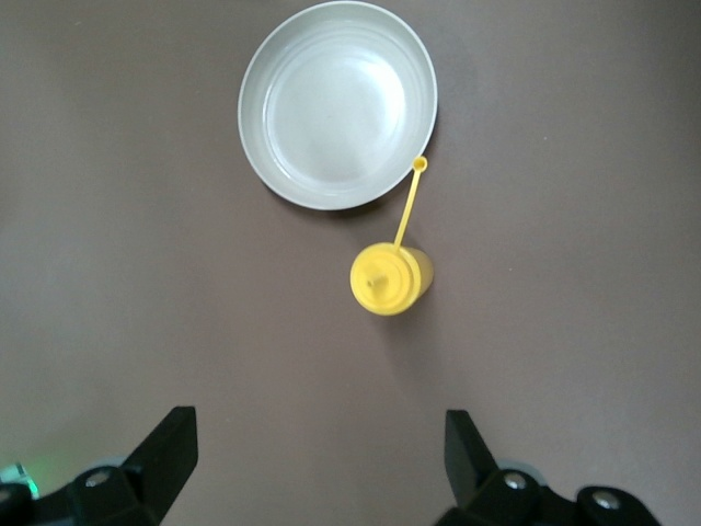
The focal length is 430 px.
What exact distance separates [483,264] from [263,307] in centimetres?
22.9

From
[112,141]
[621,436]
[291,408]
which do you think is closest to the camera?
[621,436]

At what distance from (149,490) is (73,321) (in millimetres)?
489

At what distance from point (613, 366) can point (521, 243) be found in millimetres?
135

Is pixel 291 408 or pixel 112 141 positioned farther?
pixel 112 141

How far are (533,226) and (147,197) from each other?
1.359 ft

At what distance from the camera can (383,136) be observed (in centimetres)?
41.0

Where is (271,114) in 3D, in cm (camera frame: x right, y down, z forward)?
(-8.5, -15.5, 43.5)

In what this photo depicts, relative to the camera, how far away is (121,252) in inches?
19.42

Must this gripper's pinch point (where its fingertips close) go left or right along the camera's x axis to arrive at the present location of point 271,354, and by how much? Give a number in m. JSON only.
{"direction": "left", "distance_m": 0.077}

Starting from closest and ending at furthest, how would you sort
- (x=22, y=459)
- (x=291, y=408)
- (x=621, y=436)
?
1. (x=621, y=436)
2. (x=291, y=408)
3. (x=22, y=459)

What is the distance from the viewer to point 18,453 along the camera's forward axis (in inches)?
21.21

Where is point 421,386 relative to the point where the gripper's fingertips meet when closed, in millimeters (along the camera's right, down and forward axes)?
(77, 59, 250)

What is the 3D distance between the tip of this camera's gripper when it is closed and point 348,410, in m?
0.283

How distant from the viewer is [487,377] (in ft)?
1.307

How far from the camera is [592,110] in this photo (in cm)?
37.3

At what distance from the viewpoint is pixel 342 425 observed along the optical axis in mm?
434

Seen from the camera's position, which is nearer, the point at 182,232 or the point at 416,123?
the point at 416,123

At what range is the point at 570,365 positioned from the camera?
1.253ft

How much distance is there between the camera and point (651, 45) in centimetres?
36.1

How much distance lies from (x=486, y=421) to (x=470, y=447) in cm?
30.9

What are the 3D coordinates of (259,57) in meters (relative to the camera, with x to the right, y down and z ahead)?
(-0.094, -0.206, 0.419)

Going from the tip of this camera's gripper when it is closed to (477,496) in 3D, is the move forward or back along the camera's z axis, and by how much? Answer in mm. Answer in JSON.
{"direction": "back", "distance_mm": 64}

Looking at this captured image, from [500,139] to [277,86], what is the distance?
227mm

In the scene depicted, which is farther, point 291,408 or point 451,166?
point 291,408

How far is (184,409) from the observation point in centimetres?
14.5

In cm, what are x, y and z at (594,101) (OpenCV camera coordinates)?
(21.3, -14.5, 37.2)
